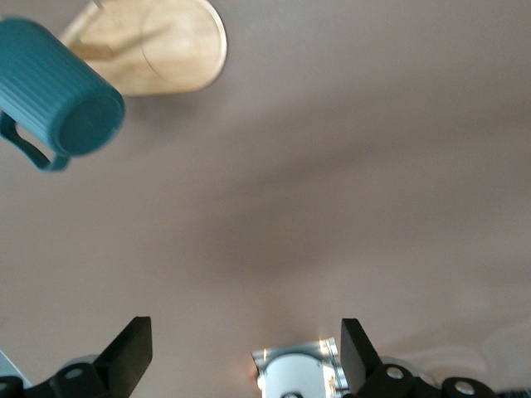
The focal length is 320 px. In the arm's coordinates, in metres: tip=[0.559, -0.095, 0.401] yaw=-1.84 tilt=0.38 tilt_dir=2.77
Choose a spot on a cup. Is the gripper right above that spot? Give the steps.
Cup: at (52, 94)
Going straight down, the gripper lands at: (270, 129)
Gap right in the picture ≈ -0.159 m
Gap up in the picture ≈ 0.096 m
Picture right, in the arm's axes = (cos(yaw), sin(yaw)) = (cos(-1.84), sin(-1.84)) = (-0.266, -0.964)
Picture up, in the arm's axes = (-sin(yaw), cos(yaw)) = (0.964, -0.266)
Move = gap right * picture right + gap up * picture up = -0.159 * (-0.266, -0.964) + 0.096 * (0.964, -0.266) = (0.135, 0.128) m
Target = tip + move = (0.559, -0.095) + (0.135, 0.128) = (0.694, 0.033) m
Length of the move = sqrt(0.135^2 + 0.128^2) = 0.186 m
Lined up (within 0.02 m)? 0.186 >= 0.02, so no
